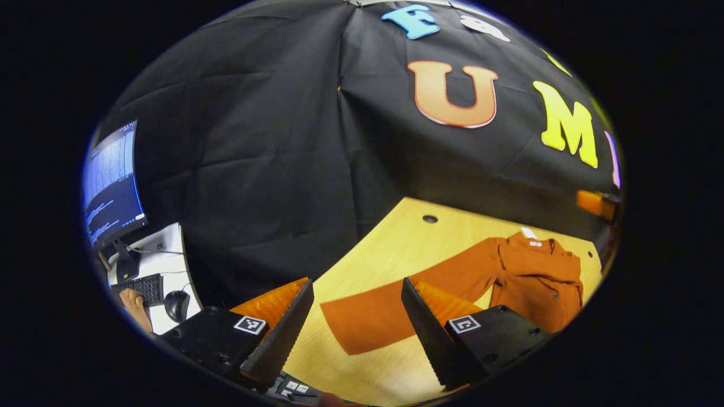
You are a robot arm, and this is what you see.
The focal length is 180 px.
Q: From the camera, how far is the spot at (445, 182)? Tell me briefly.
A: The camera is separated from the spot at (445, 182) by 60.2 cm.
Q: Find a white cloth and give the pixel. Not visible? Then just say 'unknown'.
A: unknown
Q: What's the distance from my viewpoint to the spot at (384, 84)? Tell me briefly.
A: The spot at (384, 84) lies at roughly 52.7 cm from the camera.
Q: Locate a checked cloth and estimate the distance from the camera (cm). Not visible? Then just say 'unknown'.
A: unknown
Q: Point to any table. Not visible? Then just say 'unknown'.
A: (396, 248)
